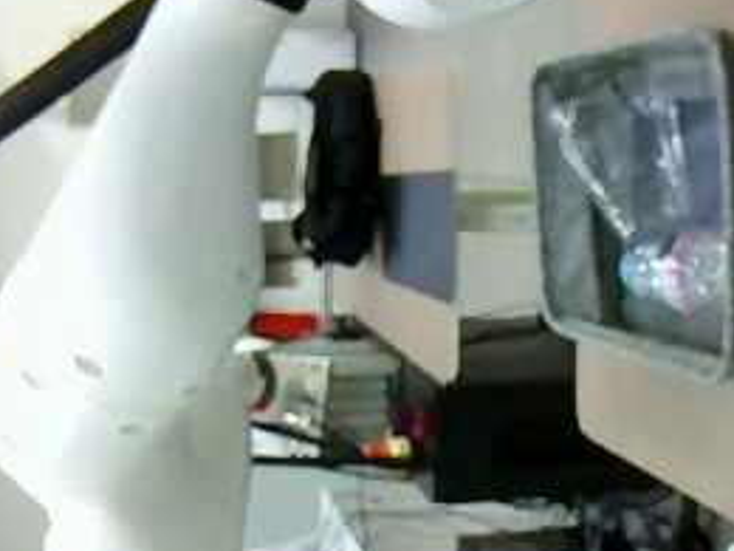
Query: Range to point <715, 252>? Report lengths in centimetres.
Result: roughly 64.3 cm
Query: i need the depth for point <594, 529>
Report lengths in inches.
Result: roughly 115.9 in
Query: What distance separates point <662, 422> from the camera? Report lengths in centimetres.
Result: roughly 81.6 cm
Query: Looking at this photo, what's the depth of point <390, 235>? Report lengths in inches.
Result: roughly 91.5 in
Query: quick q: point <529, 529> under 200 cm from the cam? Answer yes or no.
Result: no
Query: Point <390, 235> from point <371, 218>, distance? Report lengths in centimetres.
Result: roughly 7.8 cm
